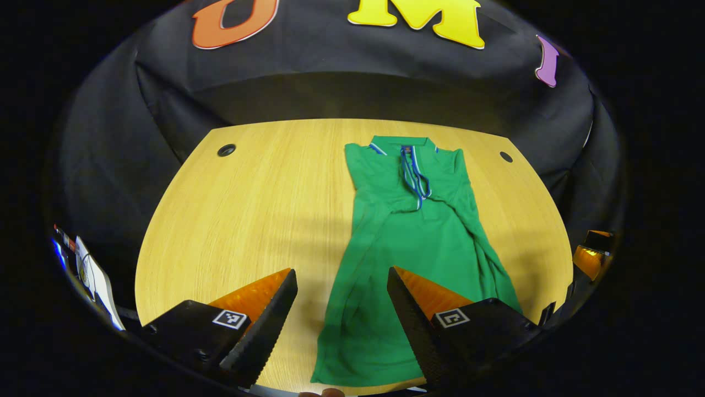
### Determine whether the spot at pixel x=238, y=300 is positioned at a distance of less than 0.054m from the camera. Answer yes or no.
no

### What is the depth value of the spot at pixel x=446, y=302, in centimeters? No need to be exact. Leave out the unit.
8

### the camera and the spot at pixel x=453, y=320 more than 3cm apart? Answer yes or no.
yes

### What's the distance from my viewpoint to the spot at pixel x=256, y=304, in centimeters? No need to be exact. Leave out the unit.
7

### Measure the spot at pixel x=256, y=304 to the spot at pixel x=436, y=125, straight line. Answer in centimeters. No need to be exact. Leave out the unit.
55

